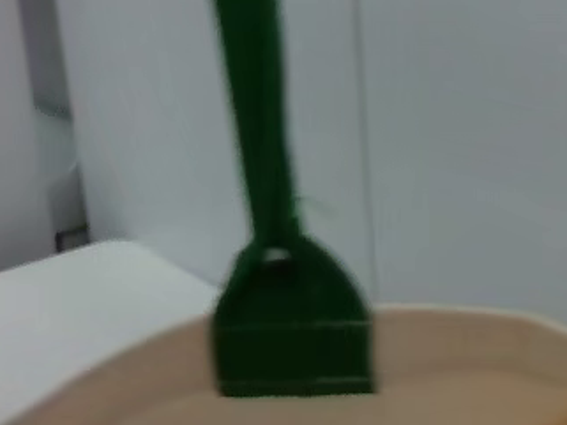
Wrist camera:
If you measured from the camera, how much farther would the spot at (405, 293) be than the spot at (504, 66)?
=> 10.2 cm
